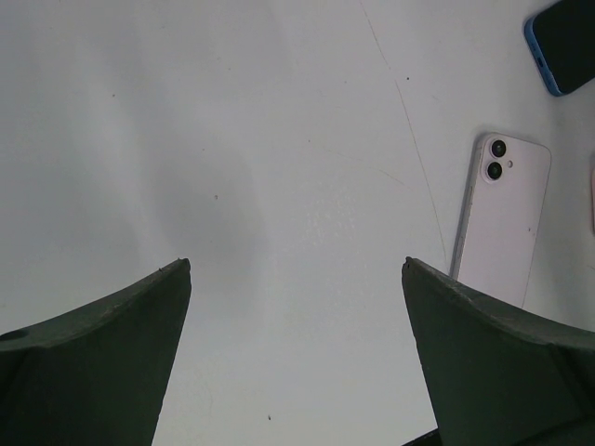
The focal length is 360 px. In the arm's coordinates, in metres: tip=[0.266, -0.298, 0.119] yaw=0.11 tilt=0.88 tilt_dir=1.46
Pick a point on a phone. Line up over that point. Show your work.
Phone: pixel (509, 176)
Going straight down, the gripper lands at: (258, 240)
Error right in the picture ~ 0.204 m
Error up in the picture ~ 0.046 m
Picture right, in the arm's axes = (cos(yaw), sin(yaw)) = (cos(0.11), sin(0.11)) = (0.994, 0.110)
Picture up, in the arm's axes = (-sin(yaw), cos(yaw)) = (-0.110, 0.994)
Move = error right * picture right + error up * picture up = 0.204 * (0.994, 0.110) + 0.046 * (-0.110, 0.994) = (0.198, 0.068) m
New position = tip + move = (0.266, -0.298) + (0.198, 0.068) = (0.464, -0.230) m
Distance to move = sqrt(0.198**2 + 0.068**2) = 0.209 m
Lined up to begin with (within 0.02 m)? 0.209 >= 0.02, so no
